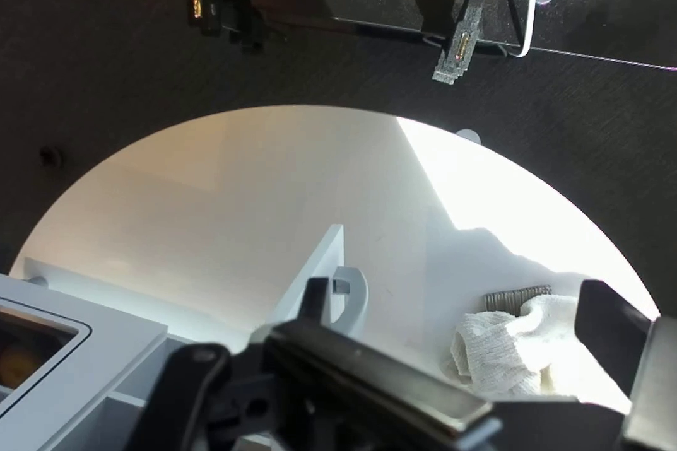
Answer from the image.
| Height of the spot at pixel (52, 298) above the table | 7.7 cm. |
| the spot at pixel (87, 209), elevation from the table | 0.0 cm. |
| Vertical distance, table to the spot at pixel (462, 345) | 3.4 cm. |
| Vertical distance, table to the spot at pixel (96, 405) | 19.6 cm. |
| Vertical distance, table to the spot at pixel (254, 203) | 0.0 cm. |
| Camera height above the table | 54.0 cm. |
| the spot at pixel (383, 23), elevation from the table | 10.4 cm. |
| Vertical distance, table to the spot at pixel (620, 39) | 10.6 cm. |
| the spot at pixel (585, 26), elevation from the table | 10.8 cm. |
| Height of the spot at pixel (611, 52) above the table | 10.6 cm. |
